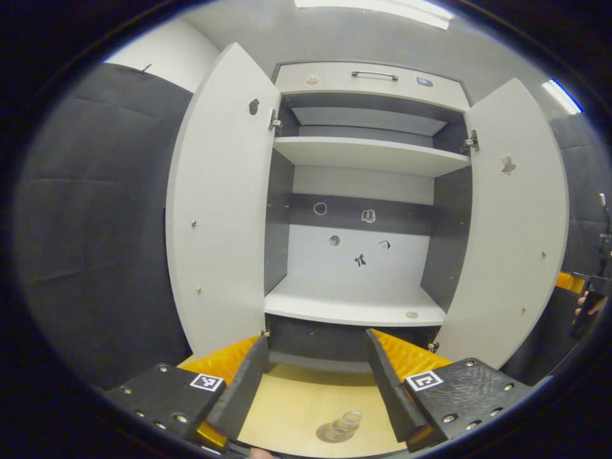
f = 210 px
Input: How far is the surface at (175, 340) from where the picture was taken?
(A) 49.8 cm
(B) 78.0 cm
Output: B
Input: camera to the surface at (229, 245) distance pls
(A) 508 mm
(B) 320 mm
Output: B
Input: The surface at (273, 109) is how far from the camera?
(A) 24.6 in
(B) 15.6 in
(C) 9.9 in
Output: B
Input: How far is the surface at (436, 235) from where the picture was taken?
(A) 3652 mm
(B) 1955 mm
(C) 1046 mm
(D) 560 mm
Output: D
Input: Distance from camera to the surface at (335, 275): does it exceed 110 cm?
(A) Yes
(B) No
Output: B
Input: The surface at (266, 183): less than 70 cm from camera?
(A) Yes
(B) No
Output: A
